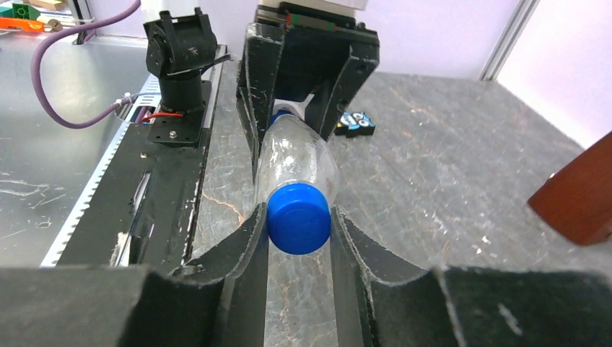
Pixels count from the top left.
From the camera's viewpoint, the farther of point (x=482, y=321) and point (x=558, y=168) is point (x=558, y=168).
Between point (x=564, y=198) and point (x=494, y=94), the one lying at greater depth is point (x=494, y=94).
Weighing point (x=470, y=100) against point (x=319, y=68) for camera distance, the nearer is point (x=319, y=68).
